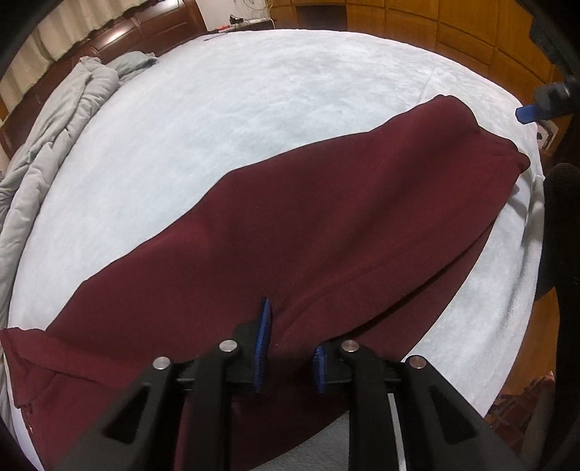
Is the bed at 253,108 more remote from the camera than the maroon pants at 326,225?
Yes
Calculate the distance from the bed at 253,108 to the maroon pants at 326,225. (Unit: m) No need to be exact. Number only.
0.20
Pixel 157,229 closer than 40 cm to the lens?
Yes
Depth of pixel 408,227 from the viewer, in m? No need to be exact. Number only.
0.12
